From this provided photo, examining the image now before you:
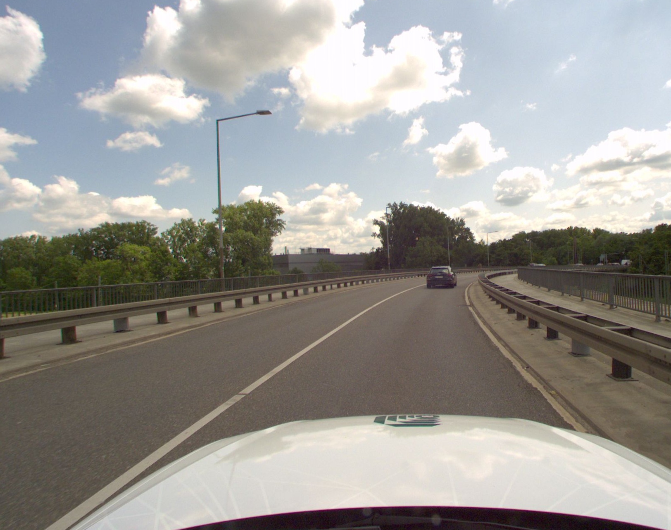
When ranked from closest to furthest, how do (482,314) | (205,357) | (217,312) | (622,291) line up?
(205,357)
(622,291)
(482,314)
(217,312)

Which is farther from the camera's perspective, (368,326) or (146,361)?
(368,326)

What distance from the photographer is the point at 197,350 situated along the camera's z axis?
7.89 meters

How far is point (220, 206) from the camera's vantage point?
19.9m

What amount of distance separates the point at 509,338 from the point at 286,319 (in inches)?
258

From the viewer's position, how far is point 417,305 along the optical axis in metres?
15.2

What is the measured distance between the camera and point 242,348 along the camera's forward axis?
7921 millimetres

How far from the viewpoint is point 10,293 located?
1063 centimetres

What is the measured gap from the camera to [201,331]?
34.2ft

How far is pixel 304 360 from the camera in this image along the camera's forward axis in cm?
663

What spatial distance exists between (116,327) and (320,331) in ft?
17.6

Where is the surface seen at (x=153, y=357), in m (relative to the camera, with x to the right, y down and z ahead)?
(-3.04, 1.56, 7.53)

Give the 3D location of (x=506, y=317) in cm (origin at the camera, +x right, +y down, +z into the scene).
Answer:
(455, 137, 1000)

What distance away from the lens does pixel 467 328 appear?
9396mm

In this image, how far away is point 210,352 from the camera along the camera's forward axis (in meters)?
7.71

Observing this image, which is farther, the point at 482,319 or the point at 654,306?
the point at 482,319

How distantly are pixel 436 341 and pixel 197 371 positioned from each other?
4.35 metres

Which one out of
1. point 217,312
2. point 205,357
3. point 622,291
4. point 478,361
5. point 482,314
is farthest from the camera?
point 217,312

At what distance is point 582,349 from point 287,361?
460cm

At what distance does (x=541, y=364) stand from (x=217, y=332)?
7473 millimetres

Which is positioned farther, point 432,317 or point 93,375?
point 432,317

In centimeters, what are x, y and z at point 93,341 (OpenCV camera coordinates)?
(-471, 150, 895)

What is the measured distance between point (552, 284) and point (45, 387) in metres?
16.6
